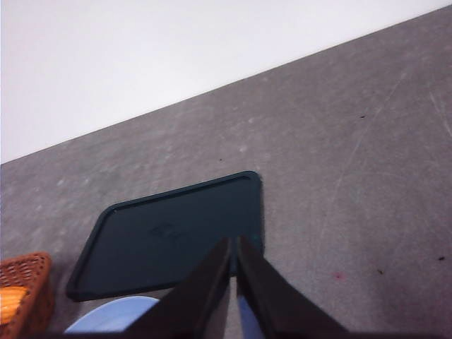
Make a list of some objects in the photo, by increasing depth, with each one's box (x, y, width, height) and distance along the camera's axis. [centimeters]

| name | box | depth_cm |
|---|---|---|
| blue object | [65, 296, 93, 37] | 34.9 |
| orange object | [0, 286, 28, 39] | 38.2 |
| brown basket | [0, 252, 54, 87] | 40.9 |
| black tray | [66, 172, 197, 129] | 42.2 |

